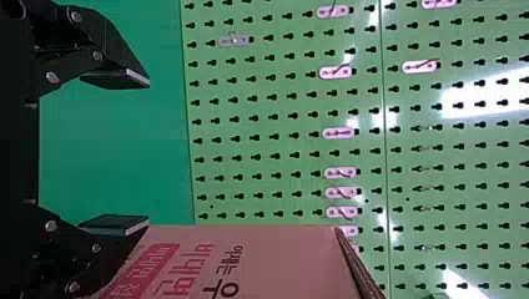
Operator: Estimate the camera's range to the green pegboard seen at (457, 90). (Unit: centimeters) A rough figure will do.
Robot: Looks like 64 centimetres.
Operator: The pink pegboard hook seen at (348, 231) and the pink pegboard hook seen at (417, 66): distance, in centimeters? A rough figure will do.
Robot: It's about 44 centimetres.
